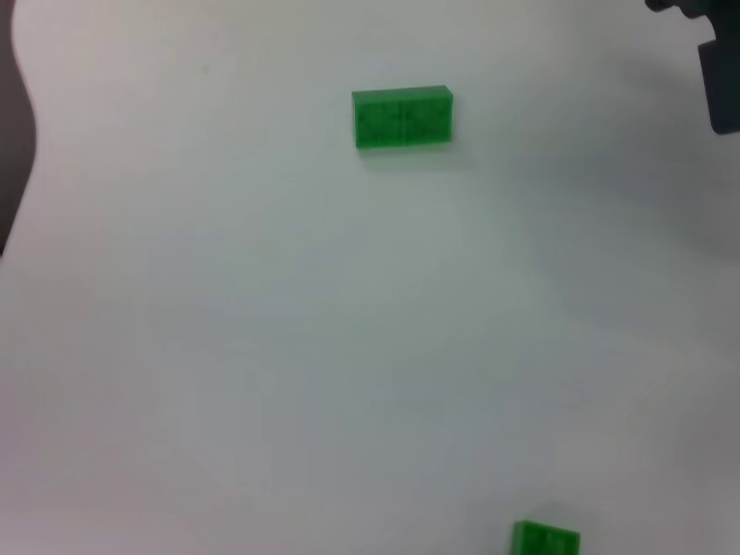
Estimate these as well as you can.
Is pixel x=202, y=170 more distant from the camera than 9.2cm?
yes
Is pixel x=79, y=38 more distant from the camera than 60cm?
no
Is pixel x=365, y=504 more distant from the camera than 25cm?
no
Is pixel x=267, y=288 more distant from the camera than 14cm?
yes
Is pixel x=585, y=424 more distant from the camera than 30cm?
no
